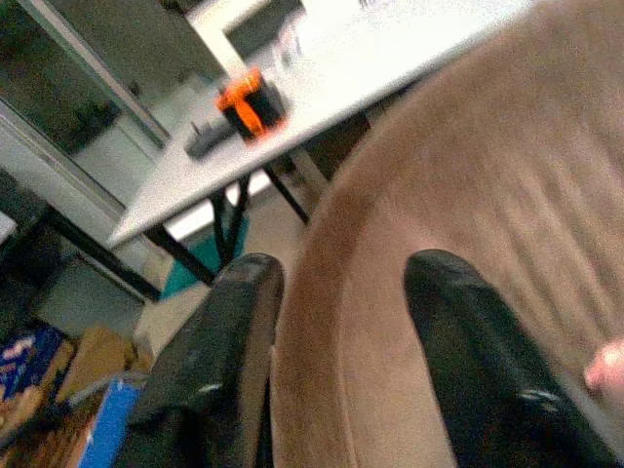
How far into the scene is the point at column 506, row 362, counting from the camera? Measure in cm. 6.2 cm.
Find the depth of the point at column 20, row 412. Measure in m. 1.005 m.
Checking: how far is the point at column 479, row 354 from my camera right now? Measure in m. 0.065 m.
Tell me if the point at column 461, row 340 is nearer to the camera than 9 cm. Yes.
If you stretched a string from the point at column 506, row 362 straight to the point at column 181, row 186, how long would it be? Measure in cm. 78.0 cm.
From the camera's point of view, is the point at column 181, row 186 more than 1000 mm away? No.
